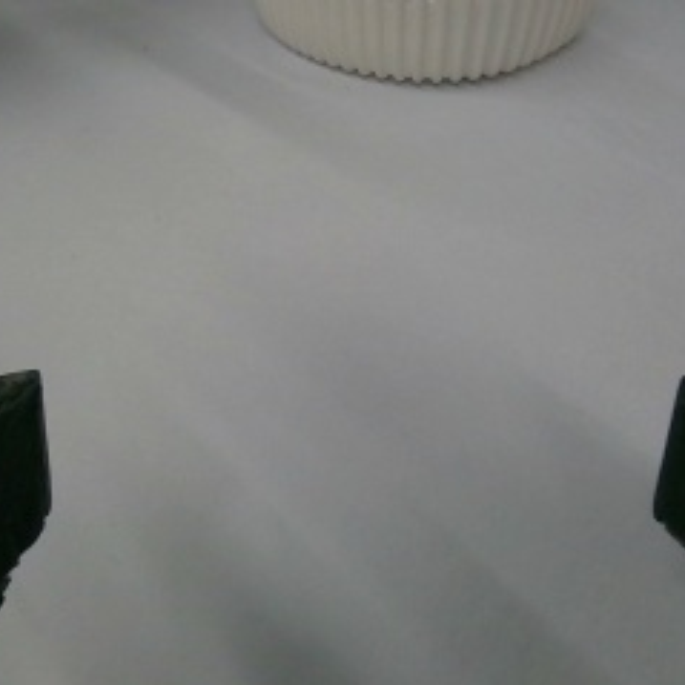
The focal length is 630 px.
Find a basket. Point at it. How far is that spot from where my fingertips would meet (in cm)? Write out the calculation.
Where the fingertips would meet: pixel (337, 380), depth ≈ 11.2 cm
Basket: pixel (425, 38), depth ≈ 22.3 cm
Forward = object depth - fingertip depth = 22.3 - 11.2 = 11.1 cm
Right of the fingertips ≈ 4.0 cm
Down from the fingertips ≈ -11.6 cm
Straight-line distance = √(forward² + right² + down²) = √(11.1² + 4.0² + (-11.6)²) = 16.5 cm
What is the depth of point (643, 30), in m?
0.248
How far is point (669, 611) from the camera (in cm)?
11.6
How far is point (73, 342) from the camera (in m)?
0.176
